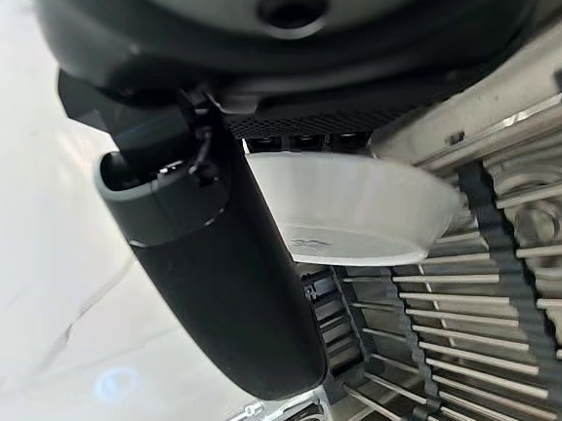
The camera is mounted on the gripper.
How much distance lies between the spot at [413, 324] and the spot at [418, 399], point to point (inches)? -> About 3.0 in
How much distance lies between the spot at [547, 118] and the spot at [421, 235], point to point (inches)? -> About 2.9 in
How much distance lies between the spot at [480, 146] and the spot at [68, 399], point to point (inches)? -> About 20.4 in
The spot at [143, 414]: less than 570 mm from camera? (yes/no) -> Yes
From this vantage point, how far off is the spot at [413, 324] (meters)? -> About 0.277 m
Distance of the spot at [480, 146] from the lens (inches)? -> About 6.4 in
